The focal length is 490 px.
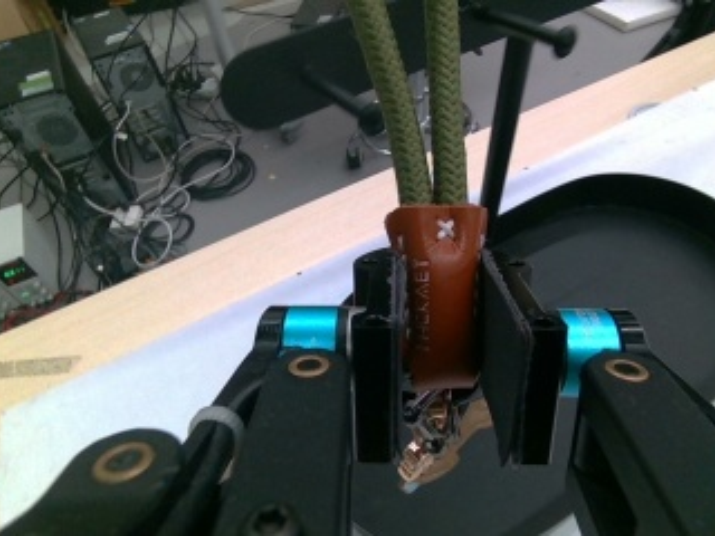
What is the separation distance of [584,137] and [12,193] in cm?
179.5

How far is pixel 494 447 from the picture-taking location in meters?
0.244

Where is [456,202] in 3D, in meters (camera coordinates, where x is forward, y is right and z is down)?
(0.085, 0.018, -0.012)

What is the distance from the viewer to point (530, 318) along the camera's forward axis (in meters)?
0.073

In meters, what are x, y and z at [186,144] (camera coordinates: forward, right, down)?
(1.655, -0.565, -0.414)

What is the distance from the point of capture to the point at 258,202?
4.808 feet

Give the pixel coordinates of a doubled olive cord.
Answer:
(398, 103)

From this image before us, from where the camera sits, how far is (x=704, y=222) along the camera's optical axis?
307 mm

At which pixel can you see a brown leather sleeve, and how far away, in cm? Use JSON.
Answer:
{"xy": [436, 302], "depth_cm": 8.6}

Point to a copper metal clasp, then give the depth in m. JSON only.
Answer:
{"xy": [425, 441], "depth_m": 0.098}

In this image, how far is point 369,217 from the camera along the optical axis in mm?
393

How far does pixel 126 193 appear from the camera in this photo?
4.829ft

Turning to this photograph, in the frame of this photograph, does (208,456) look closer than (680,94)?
Yes

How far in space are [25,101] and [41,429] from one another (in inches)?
45.24

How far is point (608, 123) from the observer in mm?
440

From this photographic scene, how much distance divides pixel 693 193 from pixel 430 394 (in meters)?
0.302

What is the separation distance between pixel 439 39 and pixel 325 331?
5.7cm

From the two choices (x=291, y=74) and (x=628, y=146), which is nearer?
(x=291, y=74)

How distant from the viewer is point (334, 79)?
0.502ft

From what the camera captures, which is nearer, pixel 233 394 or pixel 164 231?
pixel 233 394
